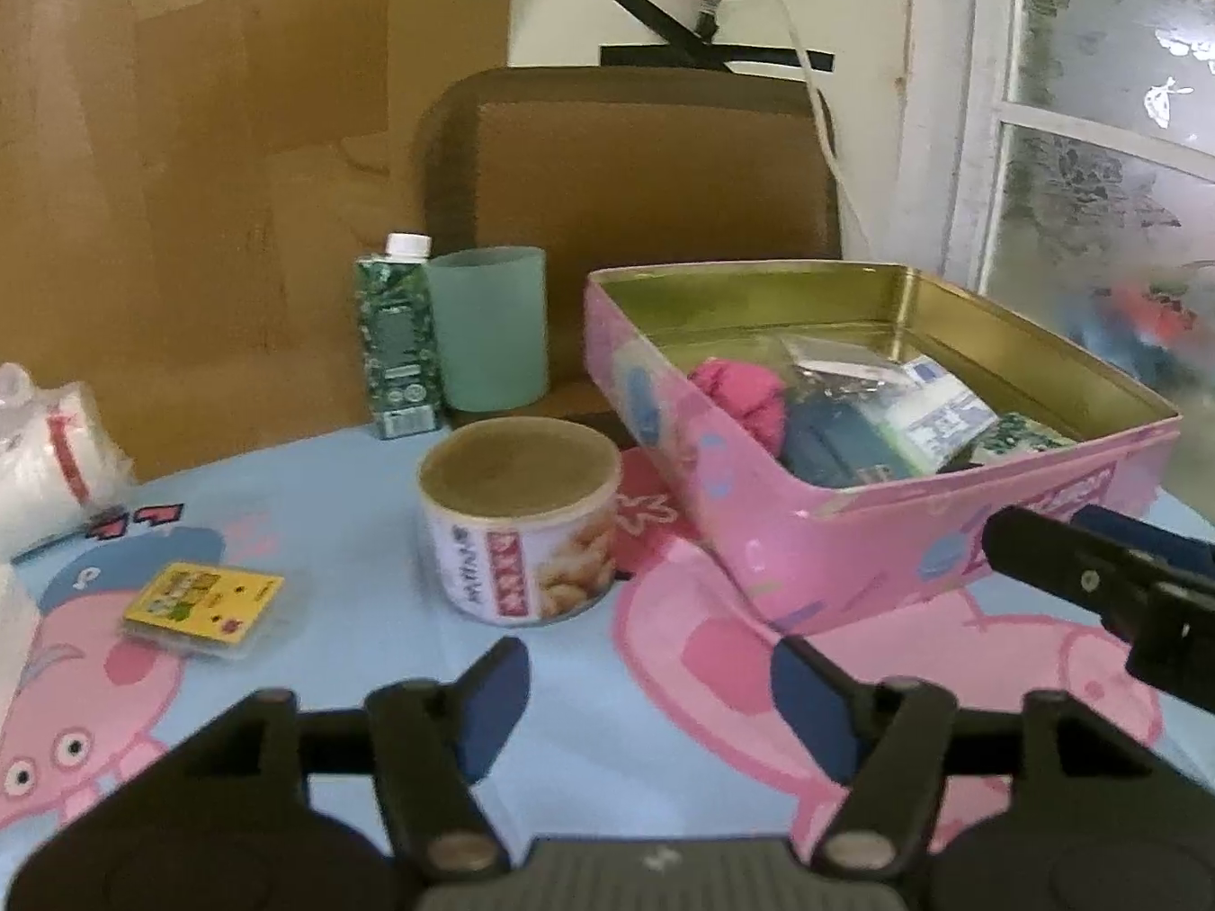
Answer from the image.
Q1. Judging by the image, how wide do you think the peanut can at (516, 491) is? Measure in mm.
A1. Approx. 73 mm

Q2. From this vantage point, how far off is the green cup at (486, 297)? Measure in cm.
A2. Approx. 38.7 cm

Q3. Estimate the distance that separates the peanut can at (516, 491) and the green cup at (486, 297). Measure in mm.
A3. Approx. 188 mm

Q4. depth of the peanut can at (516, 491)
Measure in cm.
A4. Approx. 25.2 cm

